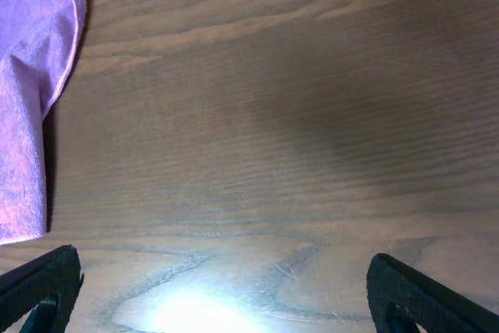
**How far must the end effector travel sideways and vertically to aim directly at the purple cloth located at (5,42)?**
24.0 centimetres left, 5.9 centimetres up

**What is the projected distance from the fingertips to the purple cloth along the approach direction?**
Roughly 27.7 centimetres

